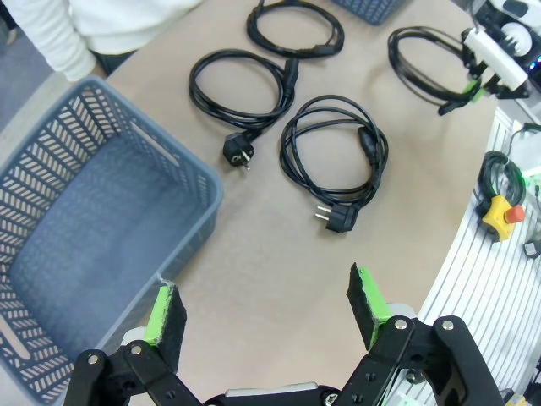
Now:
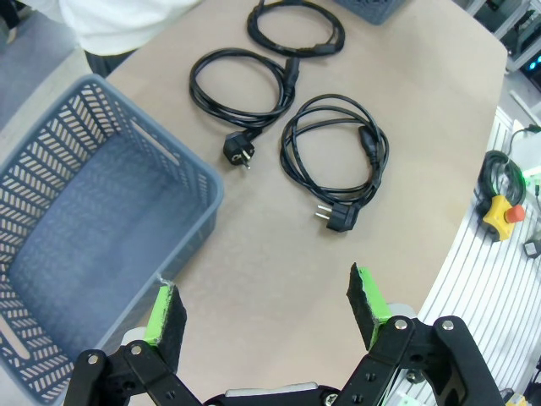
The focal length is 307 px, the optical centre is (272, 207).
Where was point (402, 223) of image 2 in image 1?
[402, 224]
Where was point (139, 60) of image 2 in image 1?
[140, 62]
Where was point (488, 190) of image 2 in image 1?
[487, 191]
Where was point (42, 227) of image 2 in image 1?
[42, 228]
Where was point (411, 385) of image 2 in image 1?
[411, 385]
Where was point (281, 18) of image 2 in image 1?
[280, 19]
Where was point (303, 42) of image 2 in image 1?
[303, 43]
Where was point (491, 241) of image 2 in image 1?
[491, 241]
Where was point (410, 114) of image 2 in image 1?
[409, 115]
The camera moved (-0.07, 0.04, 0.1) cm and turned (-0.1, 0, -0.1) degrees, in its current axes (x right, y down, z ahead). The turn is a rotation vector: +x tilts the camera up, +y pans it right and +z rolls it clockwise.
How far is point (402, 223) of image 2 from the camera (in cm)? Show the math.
Match in image 1: (402, 224)
Lens distortion: too large to triangulate
Depth ≈ 41.6 cm
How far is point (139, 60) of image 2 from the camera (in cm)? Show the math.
Match in image 1: (140, 62)
Lens distortion: too large to triangulate
Depth ≈ 43.2 cm
